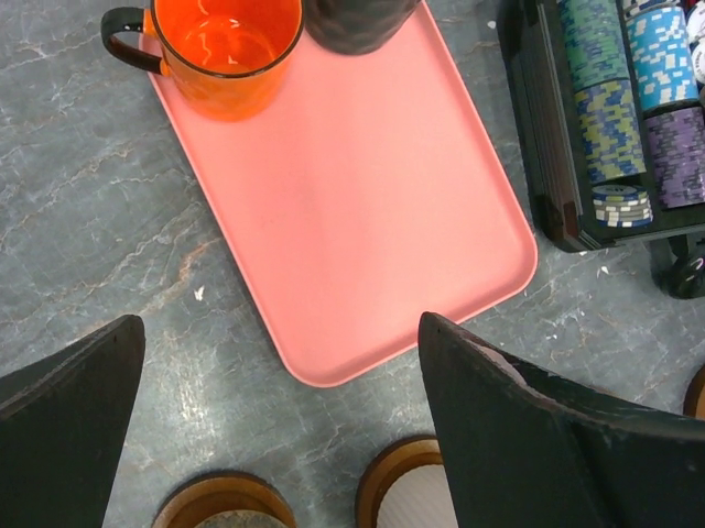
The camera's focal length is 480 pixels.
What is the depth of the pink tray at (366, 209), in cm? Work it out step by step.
Physical span ≈ 22.0 cm
Opposite edges: (226, 239), (480, 121)
Apparent span = √((480 - 226)² + (239 - 121)²) = 280 px
Distance from the camera = focal length × physical span / apparent span = 480 × 22.0 / 280 = 37.7 cm
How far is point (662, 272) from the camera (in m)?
0.40
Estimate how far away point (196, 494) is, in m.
0.34
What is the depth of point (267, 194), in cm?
36.0
